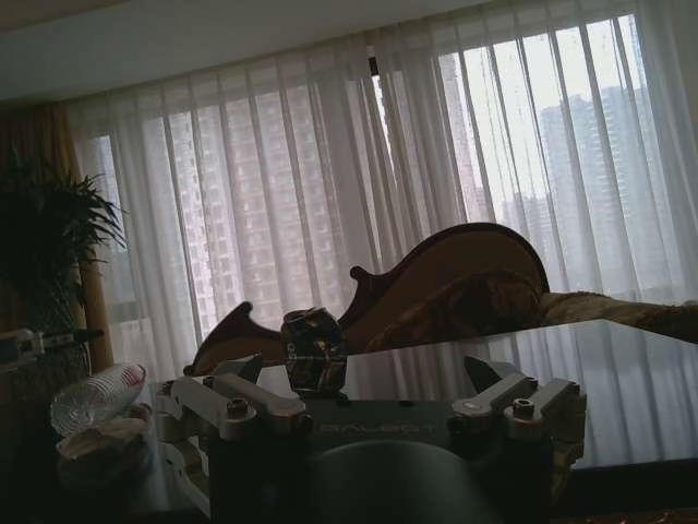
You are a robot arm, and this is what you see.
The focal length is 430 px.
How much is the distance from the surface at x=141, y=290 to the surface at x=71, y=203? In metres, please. Approximately 0.885 metres.
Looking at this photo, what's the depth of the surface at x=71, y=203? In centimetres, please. Approximately 196.9 centimetres.
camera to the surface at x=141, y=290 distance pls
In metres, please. Approximately 2.730 metres.
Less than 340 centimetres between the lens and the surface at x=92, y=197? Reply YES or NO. YES.
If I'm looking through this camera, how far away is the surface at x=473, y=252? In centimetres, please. Approximately 185.5 centimetres.
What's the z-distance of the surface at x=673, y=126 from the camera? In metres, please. Approximately 2.379 metres.
